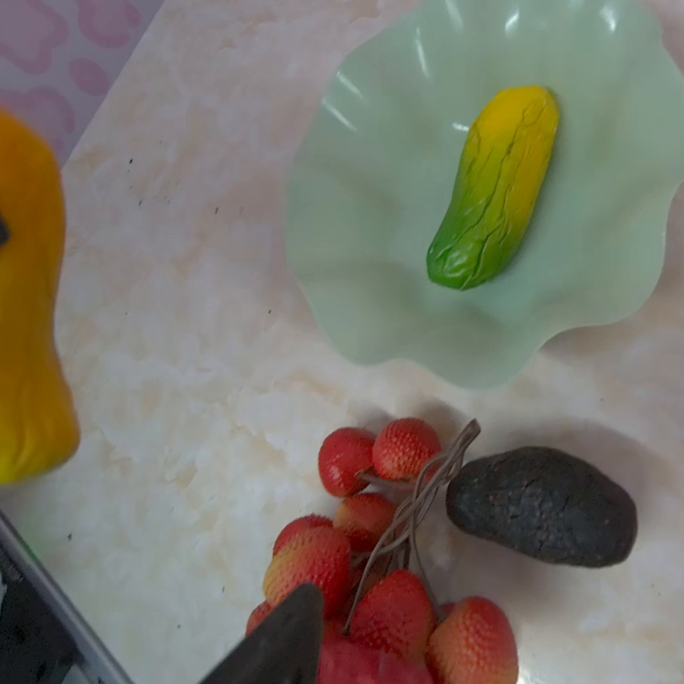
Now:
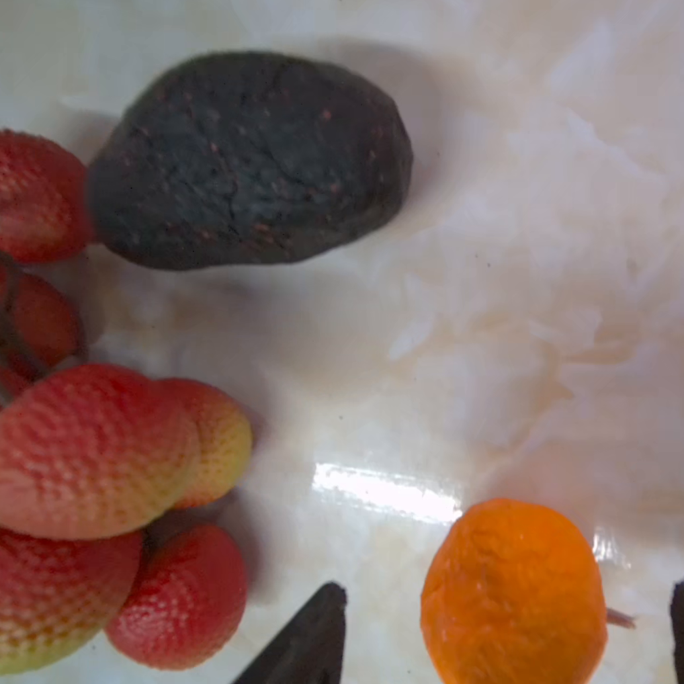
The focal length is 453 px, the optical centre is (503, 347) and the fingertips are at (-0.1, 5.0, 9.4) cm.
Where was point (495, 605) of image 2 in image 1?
out of view
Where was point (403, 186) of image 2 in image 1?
[628, 552]
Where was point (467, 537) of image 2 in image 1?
out of view
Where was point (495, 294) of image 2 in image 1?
[659, 616]
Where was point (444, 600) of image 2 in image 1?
out of view
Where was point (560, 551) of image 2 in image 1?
out of view
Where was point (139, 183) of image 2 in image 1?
[494, 511]
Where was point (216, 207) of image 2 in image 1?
[533, 542]
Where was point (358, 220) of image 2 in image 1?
[598, 565]
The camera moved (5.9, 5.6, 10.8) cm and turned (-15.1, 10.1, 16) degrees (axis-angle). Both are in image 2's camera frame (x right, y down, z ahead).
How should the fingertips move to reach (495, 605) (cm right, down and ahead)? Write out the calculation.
Same point in image 1: out of view, so can't triangulate
Depth ≈ 10.8 cm
Right of the camera ≈ -0.2 cm
Down from the camera ≈ 5.8 cm
From the fingertips = (right, down, depth) − fingertips = (-0.2, 5.8, 10.8) − (-0.1, 5.0, 9.4) = (-0.1, 0.8, 1.4) cm
If I closed now, would that point be between the fingertips? maybe
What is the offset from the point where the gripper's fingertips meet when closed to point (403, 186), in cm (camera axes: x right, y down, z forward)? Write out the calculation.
Same point in image 1: (628, 552)
Lens distortion: small, but non-square pixels can throw off triangulation
Depth ≈ 11.6 cm
Right of the camera ≈ -2.6 cm
Down from the camera ≈ -3.9 cm
From the fingertips = (right, down, depth) − fingertips = (-2.6, -3.9, 11.6) − (-0.1, 5.0, 9.4) = (-2.5, -8.9, 2.2) cm
If I closed now, would that point be between the fingertips? no
